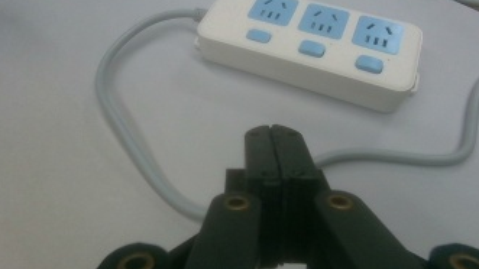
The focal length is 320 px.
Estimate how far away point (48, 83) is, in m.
0.26
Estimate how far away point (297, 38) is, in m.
0.24
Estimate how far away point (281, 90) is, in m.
0.25
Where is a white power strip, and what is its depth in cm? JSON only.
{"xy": [336, 51], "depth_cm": 23.1}
